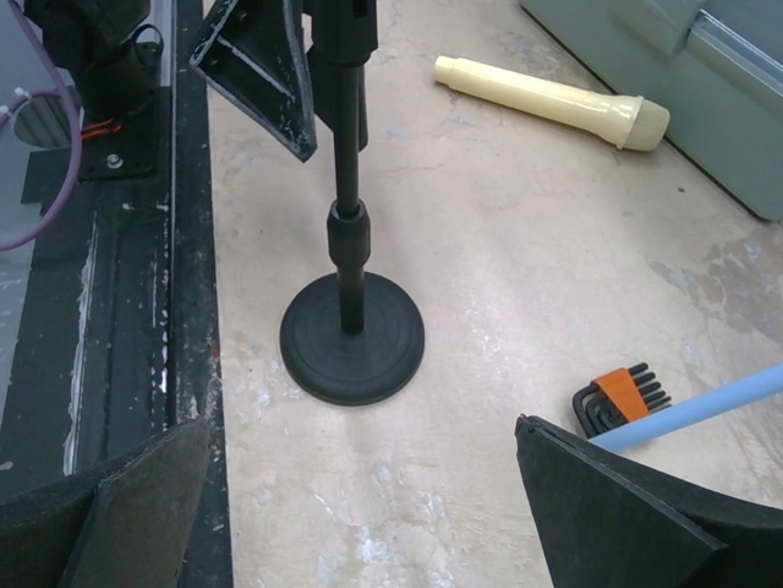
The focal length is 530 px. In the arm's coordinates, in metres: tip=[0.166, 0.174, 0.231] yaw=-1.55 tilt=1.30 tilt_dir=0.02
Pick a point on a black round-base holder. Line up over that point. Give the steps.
Black round-base holder: at (351, 368)
Where the gripper would land: (358, 547)
Gap right in the image ≈ -0.005 m
Gap up in the image ≈ 0.115 m
Image right, in the arm's axes = (cos(yaw), sin(yaw)) = (cos(-1.55), sin(-1.55)) = (0.021, -1.000)
Image up, in the arm's axes = (-sin(yaw), cos(yaw)) = (1.000, 0.021)
Move = gap right × image right + gap up × image up = -0.005 × (0.021, -1.000) + 0.115 × (1.000, 0.021) = (0.115, 0.007) m
New position = tip + move = (0.166, 0.174) + (0.115, 0.007) = (0.281, 0.181) m
Length of the move = √(0.115² + 0.007²) = 0.115 m
Lined up before the move (within 0.02 m)? 0.115 ≥ 0.02, so no
